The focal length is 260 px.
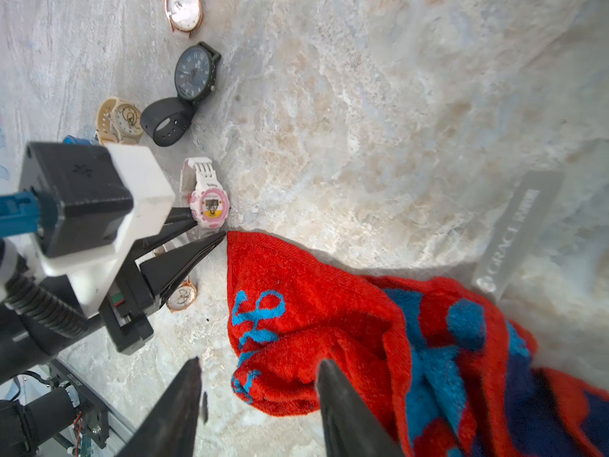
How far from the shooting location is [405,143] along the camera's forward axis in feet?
0.51

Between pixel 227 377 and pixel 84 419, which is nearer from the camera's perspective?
pixel 227 377

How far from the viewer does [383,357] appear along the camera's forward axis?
16.2 centimetres

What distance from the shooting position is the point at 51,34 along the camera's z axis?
0.30 metres

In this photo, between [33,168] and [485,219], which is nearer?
[33,168]

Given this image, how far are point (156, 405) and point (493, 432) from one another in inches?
5.18

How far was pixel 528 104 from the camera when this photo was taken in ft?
0.45

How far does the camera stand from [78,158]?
0.277 feet

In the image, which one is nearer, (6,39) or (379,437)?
(379,437)

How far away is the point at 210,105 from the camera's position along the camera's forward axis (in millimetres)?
208

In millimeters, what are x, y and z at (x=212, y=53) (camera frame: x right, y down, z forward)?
(-74, -131, 196)

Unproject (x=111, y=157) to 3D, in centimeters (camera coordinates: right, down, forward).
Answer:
(-7.8, -2.7, 9.2)

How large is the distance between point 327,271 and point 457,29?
0.14 m

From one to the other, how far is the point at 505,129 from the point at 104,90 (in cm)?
36.8

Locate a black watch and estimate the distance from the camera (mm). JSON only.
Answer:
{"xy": [195, 71], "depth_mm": 197}

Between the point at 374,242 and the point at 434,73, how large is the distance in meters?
0.09

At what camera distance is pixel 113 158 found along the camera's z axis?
92 millimetres

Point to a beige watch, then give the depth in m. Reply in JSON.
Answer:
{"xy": [121, 118], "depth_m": 0.222}

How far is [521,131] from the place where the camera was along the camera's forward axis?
138mm
